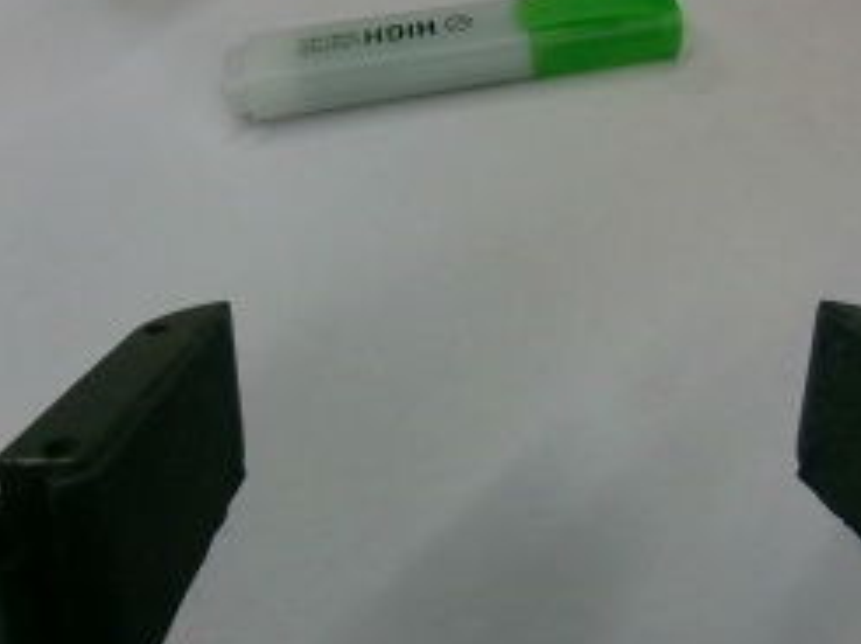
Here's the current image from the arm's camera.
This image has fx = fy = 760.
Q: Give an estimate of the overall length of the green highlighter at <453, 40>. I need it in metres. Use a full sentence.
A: At its longest, the green highlighter at <453, 40> measures roughly 0.125 m.
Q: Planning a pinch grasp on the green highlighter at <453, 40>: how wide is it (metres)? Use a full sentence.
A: The width across the green highlighter at <453, 40> works out to 0.022 m.
